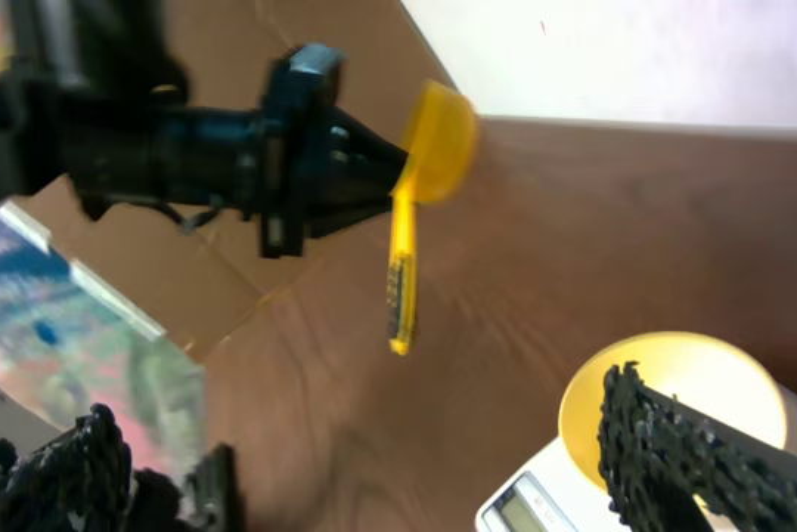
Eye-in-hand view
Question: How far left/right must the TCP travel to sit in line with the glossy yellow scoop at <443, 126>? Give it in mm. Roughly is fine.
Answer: Right: 50 mm.

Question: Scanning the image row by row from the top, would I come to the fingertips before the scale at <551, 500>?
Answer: Yes.

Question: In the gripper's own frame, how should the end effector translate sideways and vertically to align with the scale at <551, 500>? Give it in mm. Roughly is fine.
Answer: Right: 153 mm / down: 237 mm.

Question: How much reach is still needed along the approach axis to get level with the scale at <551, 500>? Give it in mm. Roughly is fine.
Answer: 179 mm.

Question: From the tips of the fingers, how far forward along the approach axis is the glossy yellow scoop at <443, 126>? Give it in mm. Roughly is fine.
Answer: 184 mm.

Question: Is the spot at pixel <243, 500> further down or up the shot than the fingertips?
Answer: Down.

